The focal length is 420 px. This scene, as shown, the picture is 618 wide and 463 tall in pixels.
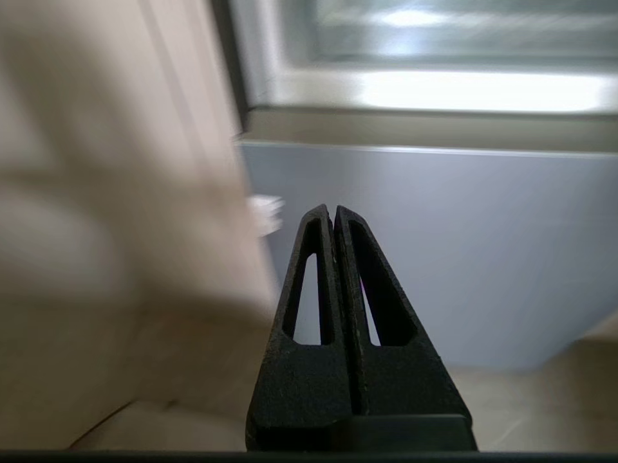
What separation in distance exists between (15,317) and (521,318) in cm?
137.2

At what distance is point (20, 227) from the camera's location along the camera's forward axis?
86.7 cm

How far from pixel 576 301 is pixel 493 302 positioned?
0.129 meters

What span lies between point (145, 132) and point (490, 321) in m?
0.703

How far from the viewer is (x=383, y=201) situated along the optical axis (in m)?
0.552

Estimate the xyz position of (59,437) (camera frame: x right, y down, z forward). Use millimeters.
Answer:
(-649, 537, 1055)

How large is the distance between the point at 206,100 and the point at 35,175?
0.389 meters

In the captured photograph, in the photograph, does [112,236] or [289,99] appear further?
[112,236]

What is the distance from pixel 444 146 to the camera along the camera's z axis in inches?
18.60

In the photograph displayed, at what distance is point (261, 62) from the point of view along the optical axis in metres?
0.483

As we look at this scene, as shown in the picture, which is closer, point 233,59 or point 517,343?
point 233,59

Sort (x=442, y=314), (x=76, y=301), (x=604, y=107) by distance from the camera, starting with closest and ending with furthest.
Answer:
(x=604, y=107) → (x=442, y=314) → (x=76, y=301)

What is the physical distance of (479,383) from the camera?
1046 mm

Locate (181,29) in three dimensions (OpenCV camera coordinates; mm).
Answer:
(-147, -233, 476)

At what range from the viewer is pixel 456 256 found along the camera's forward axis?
63.9 cm

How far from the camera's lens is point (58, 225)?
844mm

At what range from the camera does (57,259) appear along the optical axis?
3.189ft

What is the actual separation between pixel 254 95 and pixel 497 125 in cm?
28.9

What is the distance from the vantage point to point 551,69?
45.3cm

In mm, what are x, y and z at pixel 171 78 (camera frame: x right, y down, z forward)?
(-177, -197, 530)

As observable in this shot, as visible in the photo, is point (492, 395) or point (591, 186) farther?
point (492, 395)

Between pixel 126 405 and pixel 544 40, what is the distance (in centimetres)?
117.8

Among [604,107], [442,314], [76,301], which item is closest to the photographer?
[604,107]
